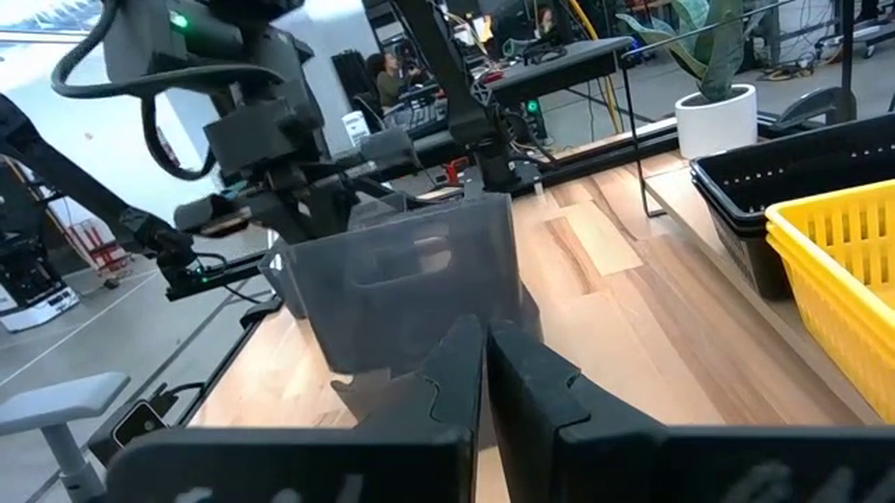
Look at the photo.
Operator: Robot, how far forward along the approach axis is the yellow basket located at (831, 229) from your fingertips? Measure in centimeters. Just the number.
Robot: 12.4
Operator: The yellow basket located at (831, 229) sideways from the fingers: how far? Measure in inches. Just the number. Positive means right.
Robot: +7.4
